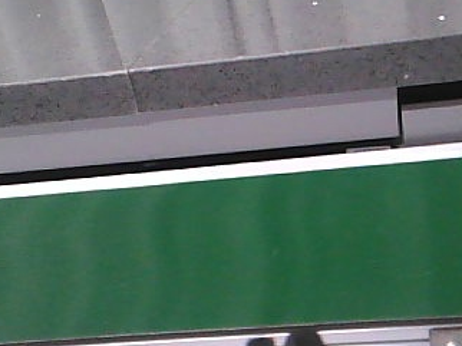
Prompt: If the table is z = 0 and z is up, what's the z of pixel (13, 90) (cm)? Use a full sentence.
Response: Pixel (13, 90) is 9.1 cm above the table.

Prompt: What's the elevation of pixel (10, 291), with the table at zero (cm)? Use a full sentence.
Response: Relative to the table, the height of pixel (10, 291) is 7.3 cm.

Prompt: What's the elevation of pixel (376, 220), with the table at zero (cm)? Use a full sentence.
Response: Pixel (376, 220) is 7.2 cm above the table.

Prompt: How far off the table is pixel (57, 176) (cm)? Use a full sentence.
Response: Pixel (57, 176) is 0.0 cm above the table.

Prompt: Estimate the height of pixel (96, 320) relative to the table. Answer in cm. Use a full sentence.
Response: Pixel (96, 320) is 7.2 cm above the table.

